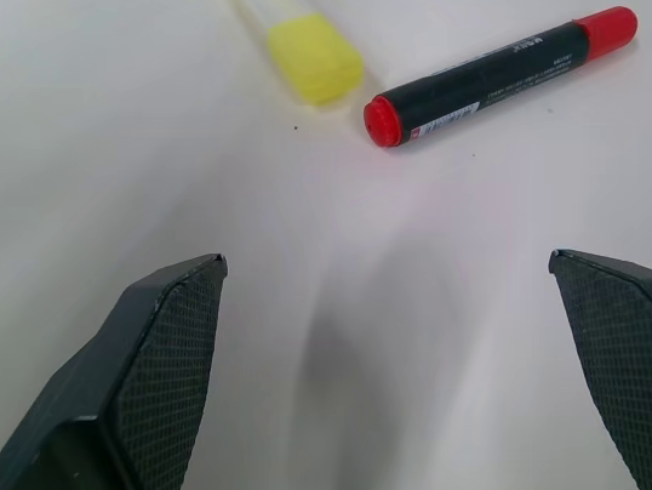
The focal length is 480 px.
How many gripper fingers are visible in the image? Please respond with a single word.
Two
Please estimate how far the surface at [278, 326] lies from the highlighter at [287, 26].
11.5 centimetres.
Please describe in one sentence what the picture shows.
The picture shows a black marker with red ends and a partly visible object with a yellow end lying on a white surface, with the dark, textured fingers of a gripper in the foreground.
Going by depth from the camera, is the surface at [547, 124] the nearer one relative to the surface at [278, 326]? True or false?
False.
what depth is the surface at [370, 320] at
13.4 centimetres.
